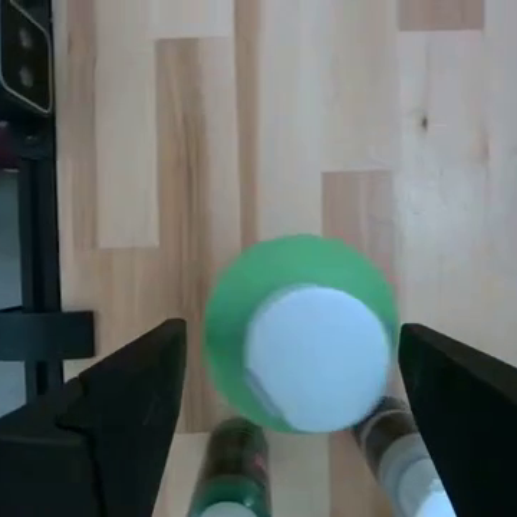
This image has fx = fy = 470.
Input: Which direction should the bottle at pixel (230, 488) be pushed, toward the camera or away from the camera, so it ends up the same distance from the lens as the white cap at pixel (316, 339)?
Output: toward the camera
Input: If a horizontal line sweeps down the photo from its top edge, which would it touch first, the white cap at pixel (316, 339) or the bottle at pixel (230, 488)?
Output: the white cap
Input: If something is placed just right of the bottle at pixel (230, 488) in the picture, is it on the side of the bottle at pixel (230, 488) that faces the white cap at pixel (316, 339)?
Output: yes
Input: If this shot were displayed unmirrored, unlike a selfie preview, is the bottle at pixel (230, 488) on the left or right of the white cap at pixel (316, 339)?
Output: left
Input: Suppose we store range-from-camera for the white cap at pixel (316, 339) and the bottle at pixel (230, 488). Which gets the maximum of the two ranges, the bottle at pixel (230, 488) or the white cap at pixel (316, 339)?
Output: the bottle
